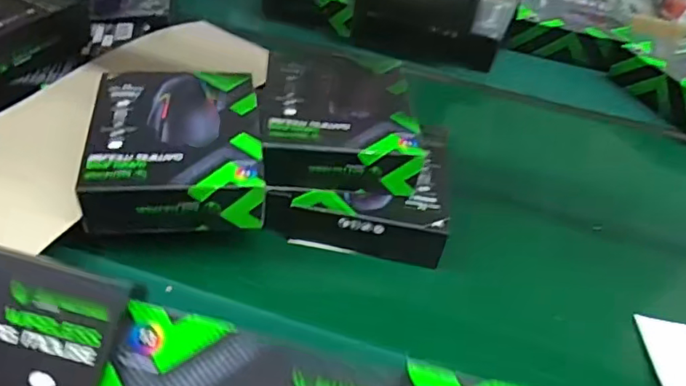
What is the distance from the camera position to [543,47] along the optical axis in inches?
36.35

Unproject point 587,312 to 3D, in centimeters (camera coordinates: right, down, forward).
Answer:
(44.3, 22.0, 102.3)

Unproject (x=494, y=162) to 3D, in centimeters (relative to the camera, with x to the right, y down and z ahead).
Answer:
(28.5, -5.6, 107.4)

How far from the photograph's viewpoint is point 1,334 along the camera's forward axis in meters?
0.270

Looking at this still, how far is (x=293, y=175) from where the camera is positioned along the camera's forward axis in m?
0.537

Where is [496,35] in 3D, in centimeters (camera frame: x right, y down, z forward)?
(22.5, -23.1, 85.0)

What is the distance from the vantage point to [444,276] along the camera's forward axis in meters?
1.135

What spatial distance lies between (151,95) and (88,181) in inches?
5.13

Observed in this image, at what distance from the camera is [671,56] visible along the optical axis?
0.862 m

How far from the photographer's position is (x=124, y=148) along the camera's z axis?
486mm

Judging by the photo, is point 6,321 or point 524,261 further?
point 524,261

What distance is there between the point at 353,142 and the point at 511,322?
2.305 ft

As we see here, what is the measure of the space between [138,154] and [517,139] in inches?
29.53

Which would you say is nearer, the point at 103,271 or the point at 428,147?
the point at 103,271

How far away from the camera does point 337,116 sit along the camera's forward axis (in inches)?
22.19

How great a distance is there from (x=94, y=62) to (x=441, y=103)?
63.6 cm

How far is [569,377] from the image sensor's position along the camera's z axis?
101.9 cm

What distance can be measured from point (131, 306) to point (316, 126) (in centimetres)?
29.7

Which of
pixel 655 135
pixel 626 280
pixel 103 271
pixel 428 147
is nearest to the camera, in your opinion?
pixel 103 271

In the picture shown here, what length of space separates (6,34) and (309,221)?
396 millimetres

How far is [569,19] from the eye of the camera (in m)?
0.920

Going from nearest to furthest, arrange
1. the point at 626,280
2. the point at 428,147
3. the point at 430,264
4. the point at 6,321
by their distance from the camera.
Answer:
1. the point at 6,321
2. the point at 430,264
3. the point at 428,147
4. the point at 626,280

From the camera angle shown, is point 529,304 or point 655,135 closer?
point 655,135
